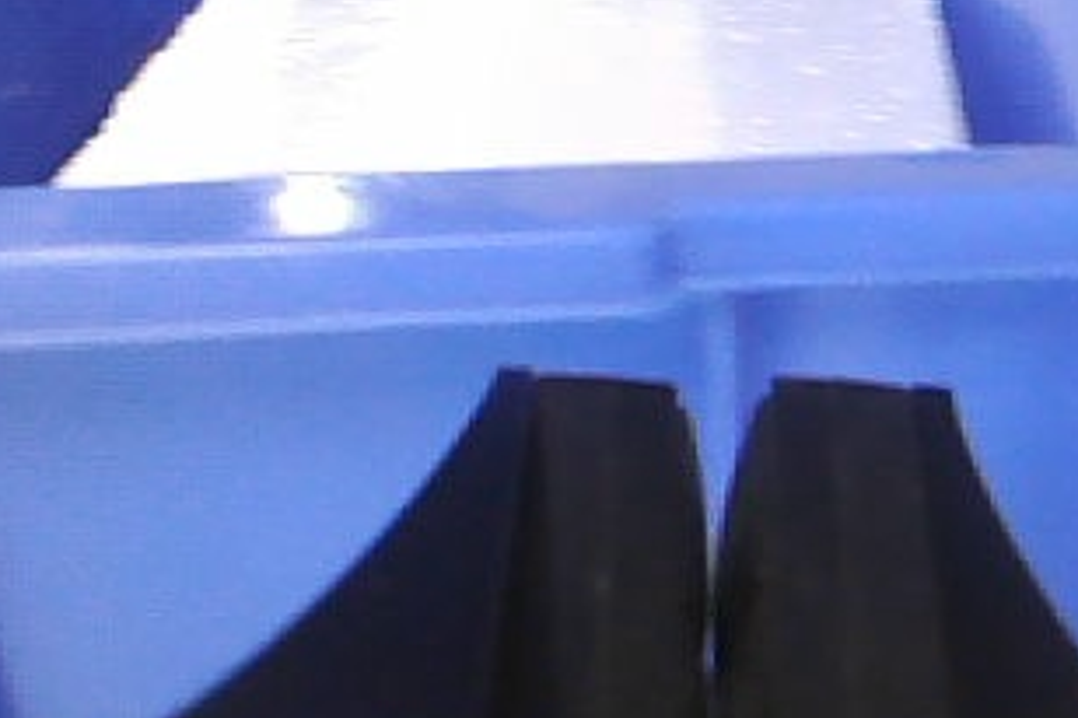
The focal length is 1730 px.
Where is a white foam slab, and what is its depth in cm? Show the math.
Position in the image: (537, 57)
Opposite edges: (121, 93), (945, 36)
Apparent size = sqrt((945 - 121)^2 + (93 - 36)^2) = 826 px
True size ≈ 24.7 cm
Depth = focal length * true size / apparent size = 1730 * 24.7 / 826 = 51.7 cm
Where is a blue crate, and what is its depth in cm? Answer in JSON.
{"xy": [467, 306], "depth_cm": 24.8}
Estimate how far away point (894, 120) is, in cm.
47.3
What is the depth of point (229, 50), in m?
0.542
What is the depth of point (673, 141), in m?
0.469
